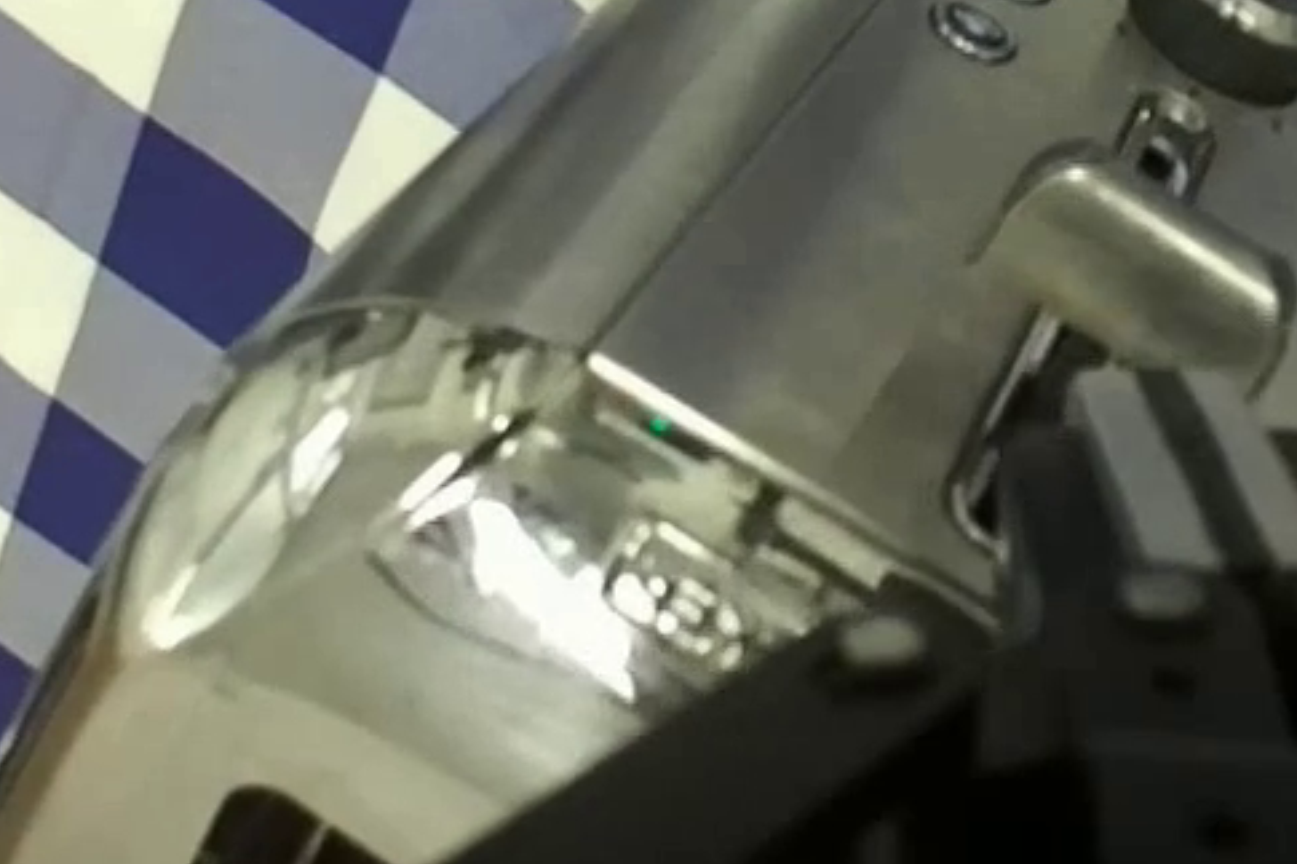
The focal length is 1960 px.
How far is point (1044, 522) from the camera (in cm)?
15.4
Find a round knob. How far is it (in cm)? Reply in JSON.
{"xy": [1234, 12], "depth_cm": 26.3}
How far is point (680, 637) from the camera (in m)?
0.18
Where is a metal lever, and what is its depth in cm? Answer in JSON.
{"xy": [1153, 268], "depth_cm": 22.4}
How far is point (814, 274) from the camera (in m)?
0.21
